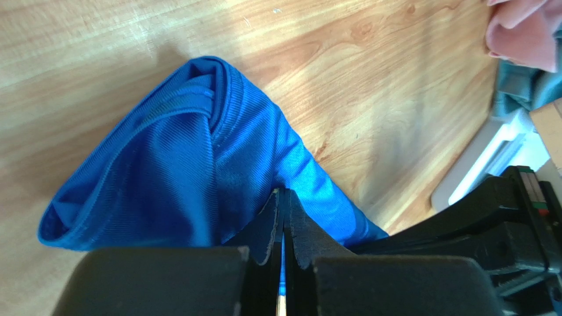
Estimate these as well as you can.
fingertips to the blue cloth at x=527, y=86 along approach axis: 186 millimeters.
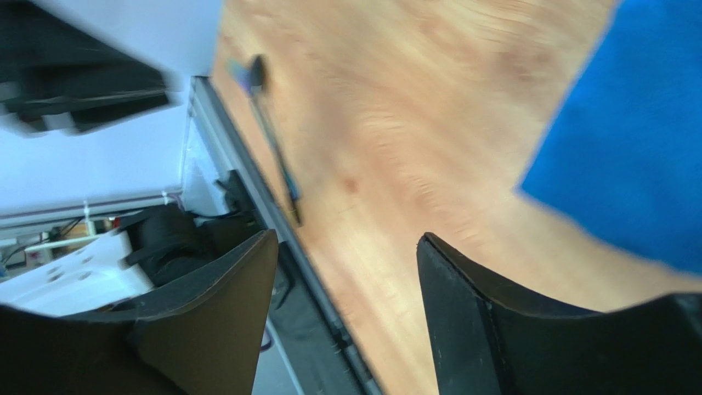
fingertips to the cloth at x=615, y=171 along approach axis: 14 millimeters.
